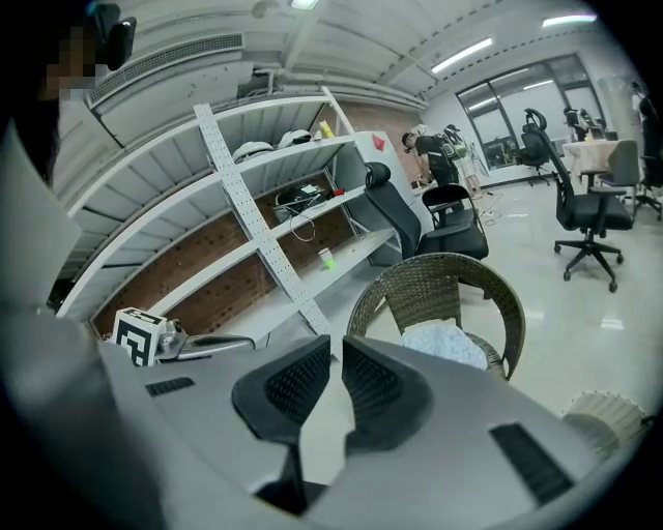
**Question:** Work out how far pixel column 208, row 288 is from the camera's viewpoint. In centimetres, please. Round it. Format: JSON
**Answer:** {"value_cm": 112}

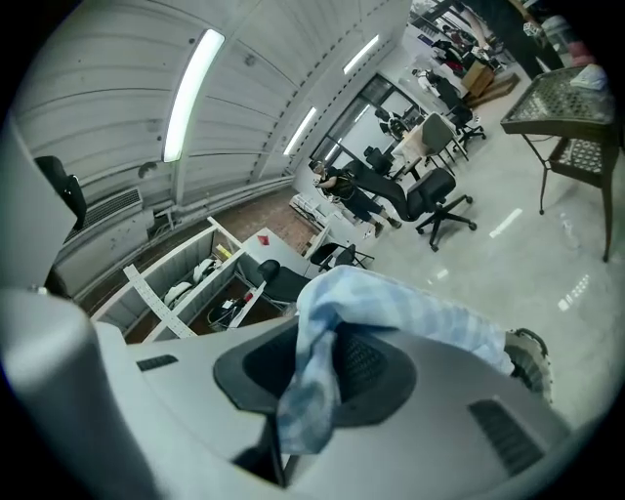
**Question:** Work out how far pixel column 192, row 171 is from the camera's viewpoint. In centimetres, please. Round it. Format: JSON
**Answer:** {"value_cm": 163}

